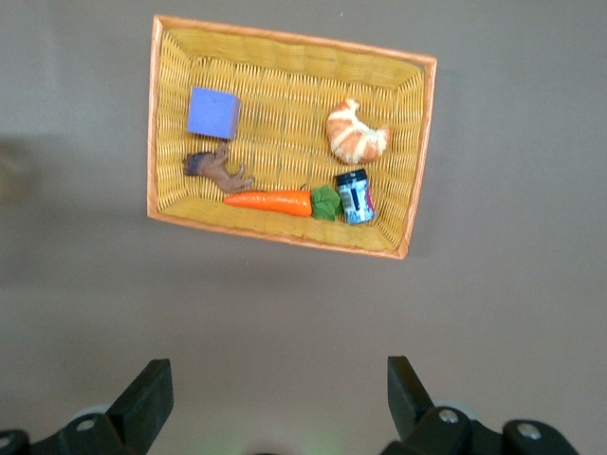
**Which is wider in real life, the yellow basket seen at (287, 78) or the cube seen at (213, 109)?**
The yellow basket

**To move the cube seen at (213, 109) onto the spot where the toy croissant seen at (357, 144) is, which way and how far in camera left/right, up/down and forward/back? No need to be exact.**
Right: 206mm; down: 47mm; forward: 15mm

